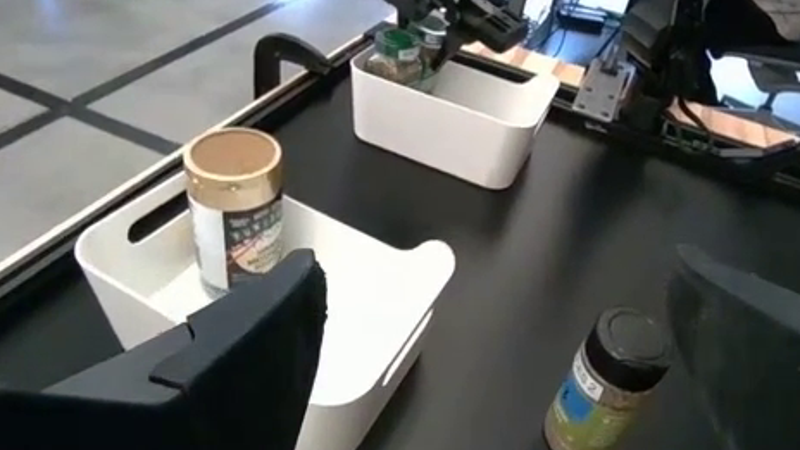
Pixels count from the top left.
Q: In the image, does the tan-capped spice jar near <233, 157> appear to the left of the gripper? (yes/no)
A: Yes.
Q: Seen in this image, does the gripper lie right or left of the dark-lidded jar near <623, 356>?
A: left
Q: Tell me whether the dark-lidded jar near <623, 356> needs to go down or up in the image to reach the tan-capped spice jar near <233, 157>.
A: up
